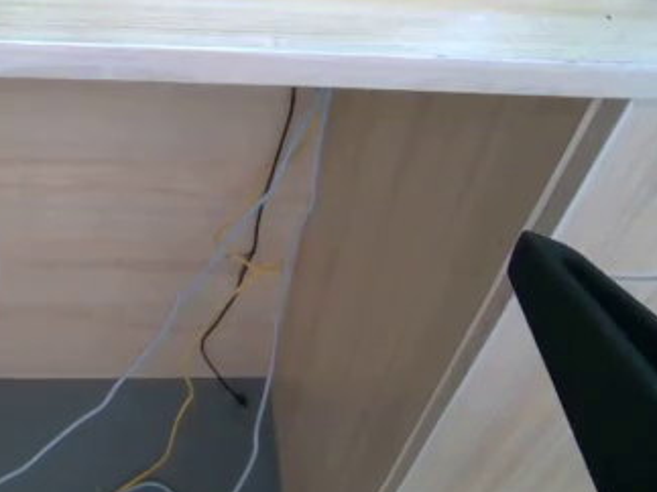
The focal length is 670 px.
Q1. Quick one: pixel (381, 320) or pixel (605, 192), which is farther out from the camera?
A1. pixel (381, 320)

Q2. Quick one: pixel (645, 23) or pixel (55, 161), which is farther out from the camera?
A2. pixel (55, 161)

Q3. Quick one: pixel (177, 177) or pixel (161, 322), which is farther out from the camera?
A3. pixel (161, 322)

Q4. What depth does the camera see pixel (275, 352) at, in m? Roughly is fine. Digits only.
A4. 1.32

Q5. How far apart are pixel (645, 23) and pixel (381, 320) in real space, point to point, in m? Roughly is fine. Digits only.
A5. 0.39

